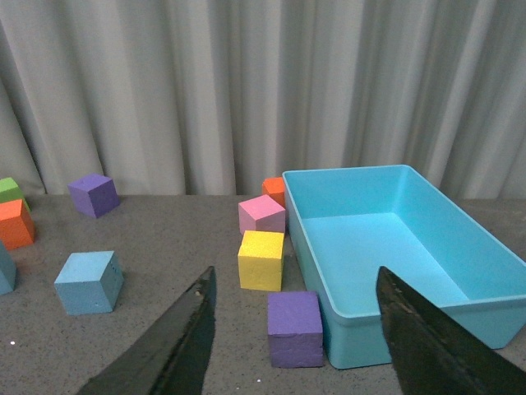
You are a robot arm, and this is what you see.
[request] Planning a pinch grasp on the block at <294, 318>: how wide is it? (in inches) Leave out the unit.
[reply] 2.2
